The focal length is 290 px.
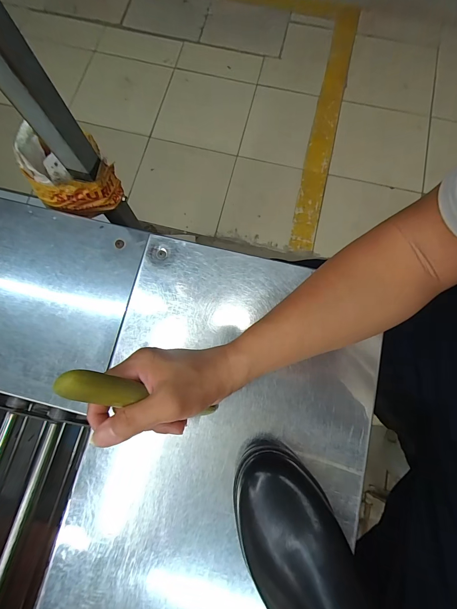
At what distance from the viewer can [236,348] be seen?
27.4cm

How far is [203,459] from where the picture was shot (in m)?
0.310

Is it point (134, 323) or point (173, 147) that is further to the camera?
point (173, 147)

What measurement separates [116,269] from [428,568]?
0.504 metres

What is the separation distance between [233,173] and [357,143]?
56.1 cm

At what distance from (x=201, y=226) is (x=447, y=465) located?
1.045 m

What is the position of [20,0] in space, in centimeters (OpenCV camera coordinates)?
(-92.9, -136.0, 128.6)

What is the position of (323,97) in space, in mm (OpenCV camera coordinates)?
(430, -935, 1297)

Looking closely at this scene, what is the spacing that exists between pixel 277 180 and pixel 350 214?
33.7cm

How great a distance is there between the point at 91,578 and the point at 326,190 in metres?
1.312

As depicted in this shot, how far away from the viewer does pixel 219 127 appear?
1.323m

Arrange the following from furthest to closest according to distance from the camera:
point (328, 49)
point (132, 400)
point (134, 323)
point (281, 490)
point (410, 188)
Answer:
point (328, 49) > point (410, 188) > point (134, 323) > point (281, 490) > point (132, 400)

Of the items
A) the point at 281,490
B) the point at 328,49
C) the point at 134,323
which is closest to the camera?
the point at 281,490

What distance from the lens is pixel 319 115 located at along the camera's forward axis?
1289mm

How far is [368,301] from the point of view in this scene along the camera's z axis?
272 millimetres

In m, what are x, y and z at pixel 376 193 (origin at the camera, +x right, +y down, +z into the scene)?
(0.621, -0.464, 1.201)

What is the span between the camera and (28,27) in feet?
3.758

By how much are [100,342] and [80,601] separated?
0.256 metres

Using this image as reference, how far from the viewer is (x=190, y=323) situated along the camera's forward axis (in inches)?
13.35

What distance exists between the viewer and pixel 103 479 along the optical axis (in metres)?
0.309

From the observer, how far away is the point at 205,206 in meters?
1.194

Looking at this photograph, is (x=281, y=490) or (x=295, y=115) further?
(x=295, y=115)

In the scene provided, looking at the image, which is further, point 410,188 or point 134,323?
point 410,188
